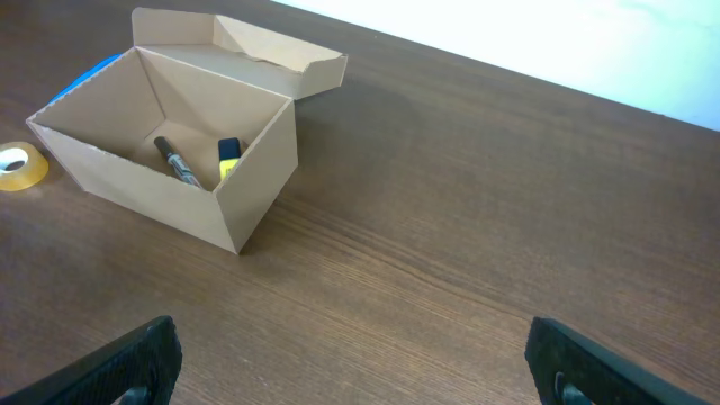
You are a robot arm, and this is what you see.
Exercise: find the lateral displacement from the fingertips to the yellow highlighter. Use inches. Answer in JSON. Positive means right.
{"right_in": -6.0}
Looking down the gripper's axis, how far ahead of the tips is the yellow highlighter (inches)? Answer in JSON.
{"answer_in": 13.6}
